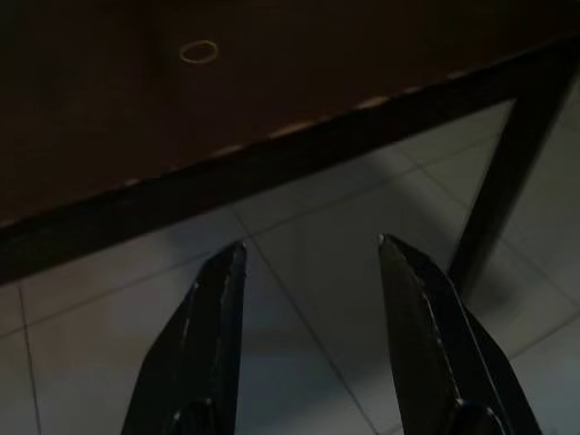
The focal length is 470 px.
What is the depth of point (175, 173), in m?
0.318
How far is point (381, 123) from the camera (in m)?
0.378
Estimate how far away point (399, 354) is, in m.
0.082
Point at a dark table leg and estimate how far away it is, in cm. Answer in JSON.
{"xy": [537, 109], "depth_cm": 52.1}
